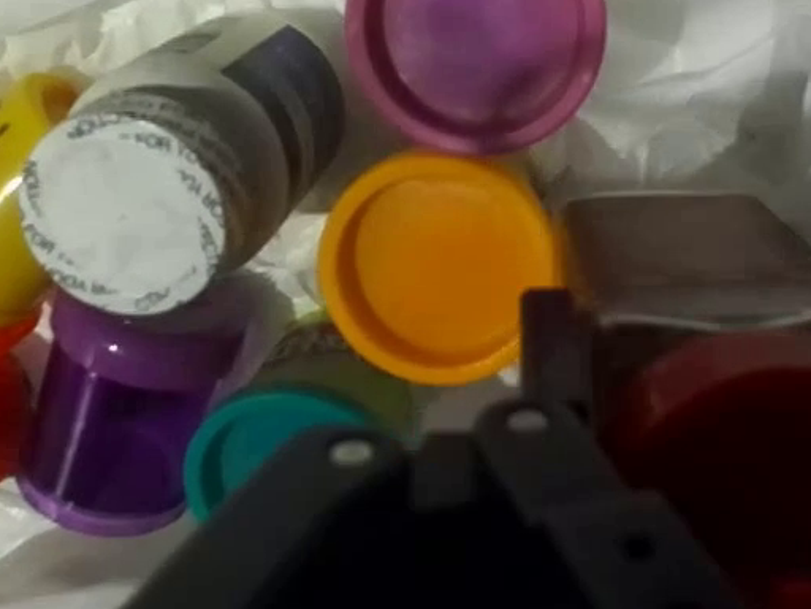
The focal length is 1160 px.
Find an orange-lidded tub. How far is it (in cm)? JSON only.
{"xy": [441, 267], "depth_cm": 24.3}
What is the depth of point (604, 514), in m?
0.101
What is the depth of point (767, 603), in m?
0.134
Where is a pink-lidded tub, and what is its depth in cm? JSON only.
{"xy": [474, 22], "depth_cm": 22.6}
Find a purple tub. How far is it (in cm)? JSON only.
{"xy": [113, 441], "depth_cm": 28.2}
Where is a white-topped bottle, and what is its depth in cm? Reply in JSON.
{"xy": [186, 164], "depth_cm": 20.5}
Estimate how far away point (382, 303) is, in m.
0.248
